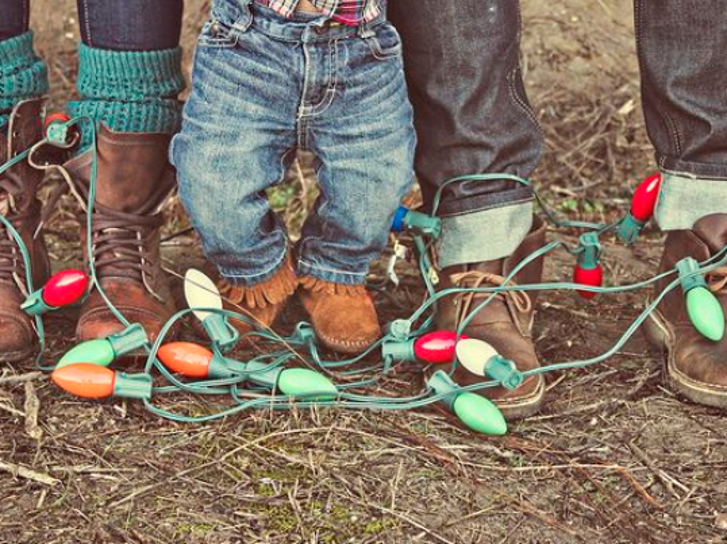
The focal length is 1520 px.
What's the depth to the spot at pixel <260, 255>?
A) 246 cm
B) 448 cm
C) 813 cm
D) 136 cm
D
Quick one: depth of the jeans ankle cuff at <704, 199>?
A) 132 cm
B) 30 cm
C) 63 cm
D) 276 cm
A
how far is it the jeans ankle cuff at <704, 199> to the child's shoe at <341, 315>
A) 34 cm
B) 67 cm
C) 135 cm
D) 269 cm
A
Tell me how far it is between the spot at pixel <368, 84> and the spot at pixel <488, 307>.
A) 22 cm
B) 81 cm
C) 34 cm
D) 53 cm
A
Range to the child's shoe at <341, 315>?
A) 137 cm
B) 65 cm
A
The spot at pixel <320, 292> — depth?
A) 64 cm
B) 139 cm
B
